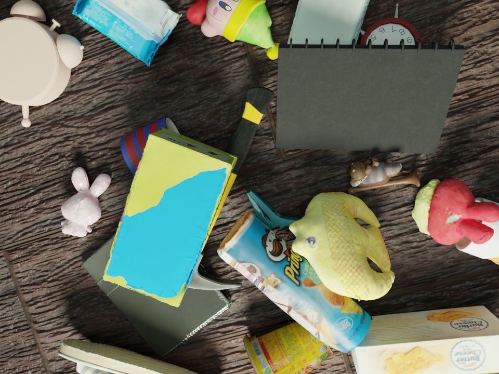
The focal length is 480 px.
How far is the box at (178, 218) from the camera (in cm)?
66.2
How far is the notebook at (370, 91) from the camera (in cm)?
65.7
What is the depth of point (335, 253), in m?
0.634
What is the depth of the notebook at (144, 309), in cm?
77.3
